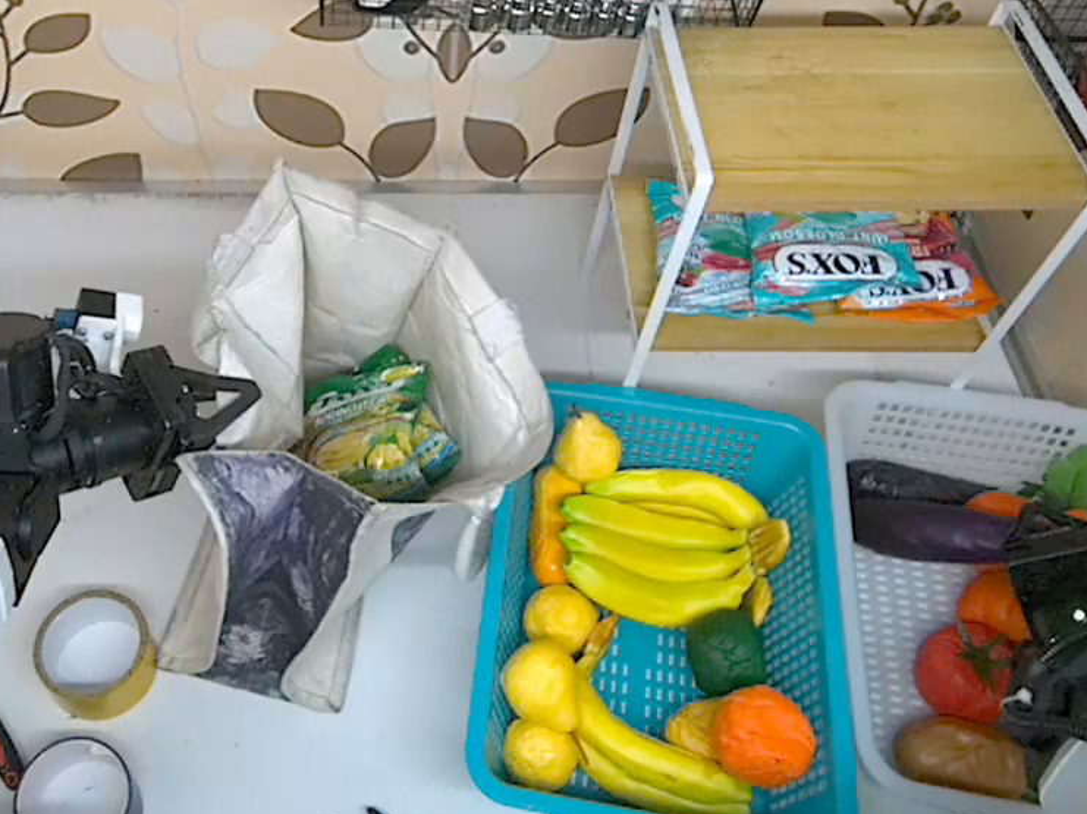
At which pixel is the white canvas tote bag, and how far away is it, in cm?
(402, 398), 91.1 cm
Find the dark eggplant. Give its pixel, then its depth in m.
(867, 480), 0.948 m
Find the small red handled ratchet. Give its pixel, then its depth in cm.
(2, 750), 84.1 cm
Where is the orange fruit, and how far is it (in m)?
(762, 735), 0.757 m
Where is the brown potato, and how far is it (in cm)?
(971, 756), 78.0 cm
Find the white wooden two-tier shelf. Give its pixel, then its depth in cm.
(775, 187), 77.5 cm
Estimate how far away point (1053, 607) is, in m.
0.75
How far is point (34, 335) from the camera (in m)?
0.65
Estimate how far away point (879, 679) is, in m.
0.88
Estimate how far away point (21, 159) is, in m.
1.24
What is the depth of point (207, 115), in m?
1.19
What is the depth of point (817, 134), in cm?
81.0
